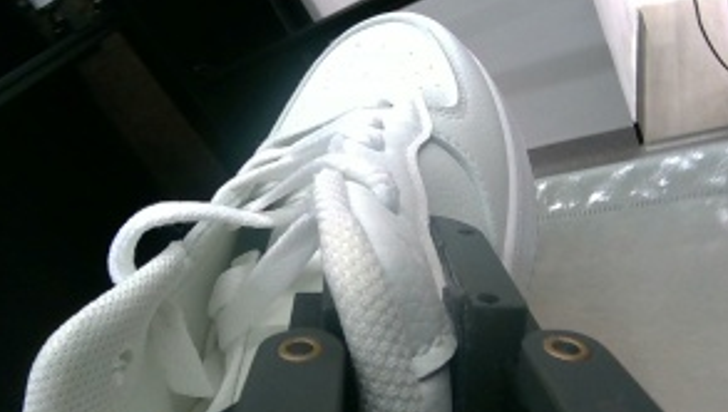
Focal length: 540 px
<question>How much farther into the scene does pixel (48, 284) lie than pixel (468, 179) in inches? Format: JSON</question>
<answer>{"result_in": 35.5}</answer>
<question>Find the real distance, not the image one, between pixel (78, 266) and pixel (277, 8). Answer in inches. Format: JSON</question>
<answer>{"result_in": 27.8}</answer>
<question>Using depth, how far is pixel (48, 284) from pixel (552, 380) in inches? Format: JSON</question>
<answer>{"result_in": 46.9}</answer>
